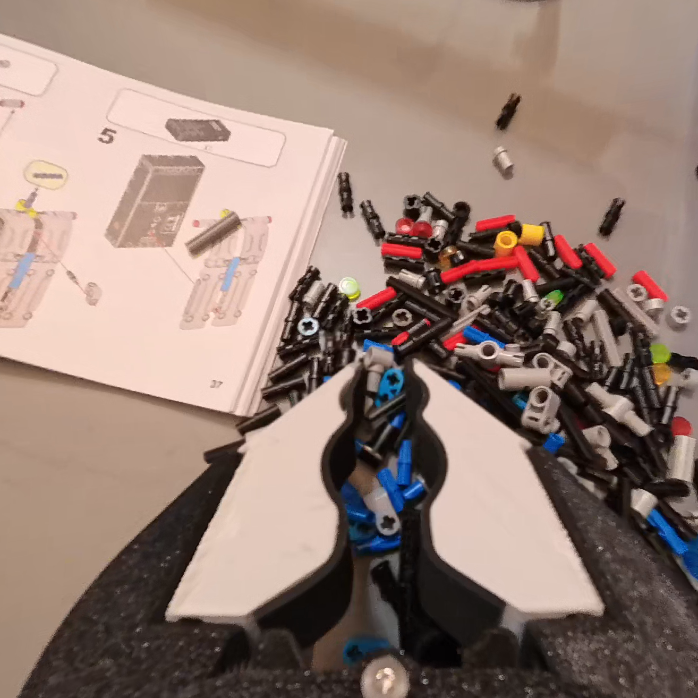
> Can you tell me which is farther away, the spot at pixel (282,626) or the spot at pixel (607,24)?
The spot at pixel (607,24).
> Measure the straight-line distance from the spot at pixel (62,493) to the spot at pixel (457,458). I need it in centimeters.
13.8 cm.
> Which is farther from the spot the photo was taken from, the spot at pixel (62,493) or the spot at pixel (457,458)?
The spot at pixel (62,493).
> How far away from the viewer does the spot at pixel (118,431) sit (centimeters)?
15.8 cm.
